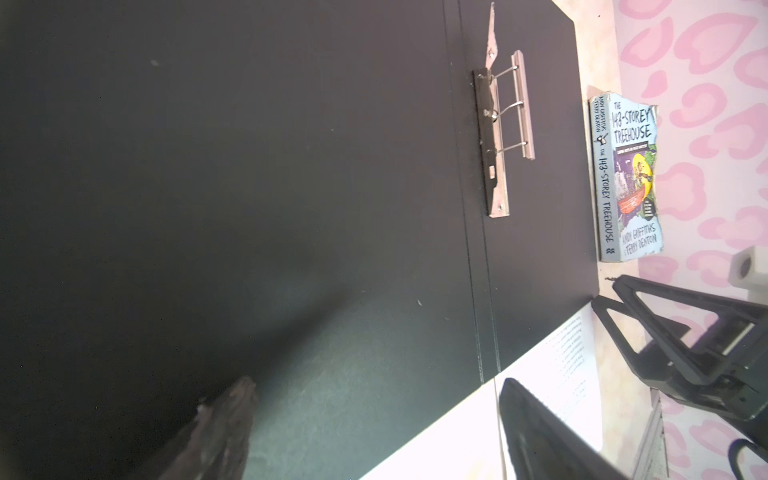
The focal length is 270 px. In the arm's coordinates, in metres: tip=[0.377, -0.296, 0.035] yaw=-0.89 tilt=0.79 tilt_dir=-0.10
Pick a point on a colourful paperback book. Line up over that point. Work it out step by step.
Colourful paperback book: at (622, 119)
Spot straight below the gripper: (333, 368)
Gap right in the picture ≈ 0.396 m
Gap up in the picture ≈ 0.209 m
Picture right, in the arm's axes = (cos(yaw), sin(yaw)) = (cos(-0.89), sin(-0.89)) = (0.629, -0.777)
Picture up, in the arm's axes = (-sin(yaw), cos(yaw)) = (0.777, 0.629)
Move = gap right · picture right + gap up · picture up = 0.396 · (0.629, -0.777) + 0.209 · (0.777, 0.629) = (0.411, -0.176) m
Goal = tip + move = (0.377, -0.296) + (0.411, -0.176) = (0.788, -0.472) m
Distance to move = √(0.411² + (-0.176)²) = 0.447 m
Lined up before the move (within 0.02 m)? 0.447 ≥ 0.02, so no
